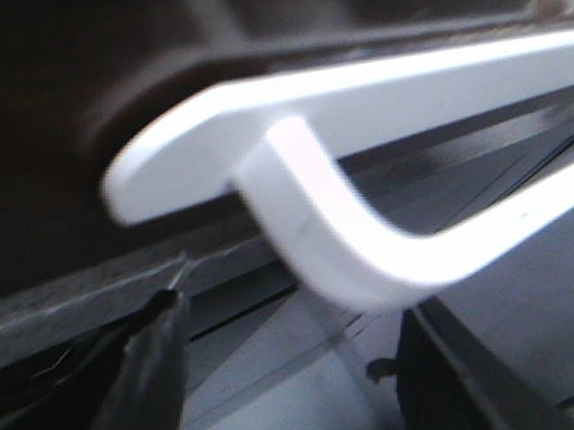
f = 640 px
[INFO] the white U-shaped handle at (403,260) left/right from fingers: Right: 0.6 in.
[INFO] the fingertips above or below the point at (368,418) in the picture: Above.
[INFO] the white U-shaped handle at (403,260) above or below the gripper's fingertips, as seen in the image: Above.
